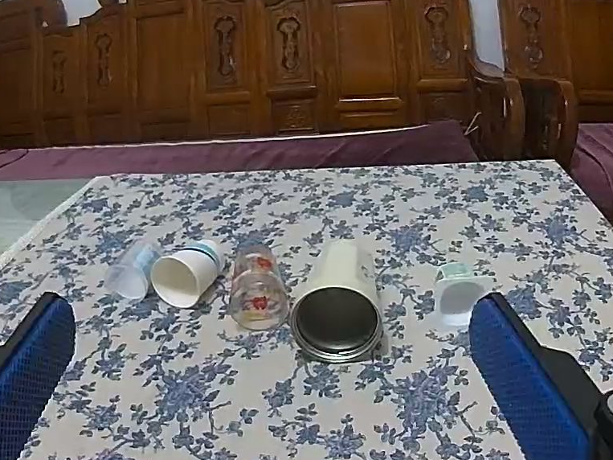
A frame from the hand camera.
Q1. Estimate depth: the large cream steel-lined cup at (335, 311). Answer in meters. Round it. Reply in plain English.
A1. 0.50 meters from the camera.

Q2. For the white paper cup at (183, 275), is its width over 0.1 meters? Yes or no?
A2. No.

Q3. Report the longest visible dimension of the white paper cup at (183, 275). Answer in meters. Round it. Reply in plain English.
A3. 0.10 meters.

